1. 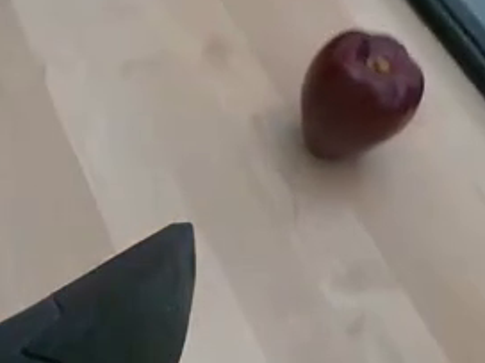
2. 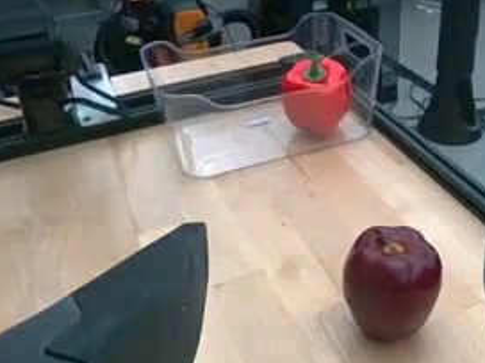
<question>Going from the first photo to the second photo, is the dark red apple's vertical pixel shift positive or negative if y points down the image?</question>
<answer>positive</answer>
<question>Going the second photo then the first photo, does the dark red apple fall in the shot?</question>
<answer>no</answer>
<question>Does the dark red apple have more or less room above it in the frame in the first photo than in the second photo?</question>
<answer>less</answer>
